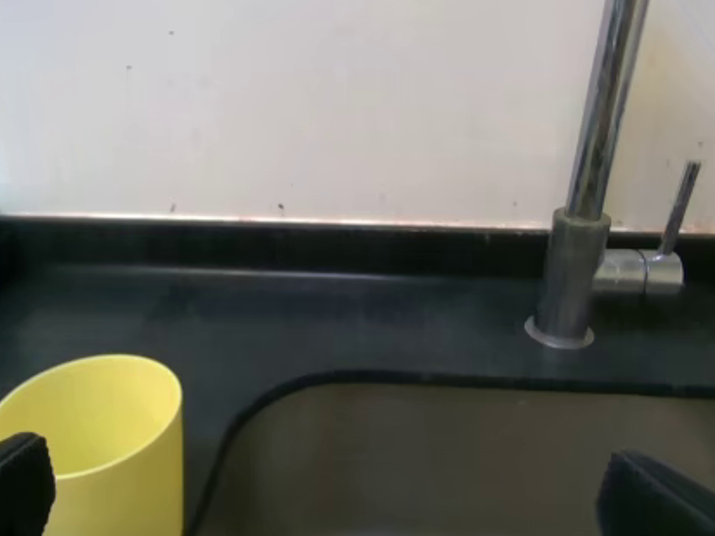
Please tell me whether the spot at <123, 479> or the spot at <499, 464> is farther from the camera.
the spot at <499, 464>
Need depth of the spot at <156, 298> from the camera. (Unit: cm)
approx. 46.2 centimeters
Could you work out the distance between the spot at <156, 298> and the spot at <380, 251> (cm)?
approx. 19.2 centimeters
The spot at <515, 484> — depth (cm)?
approx. 40.7 centimeters
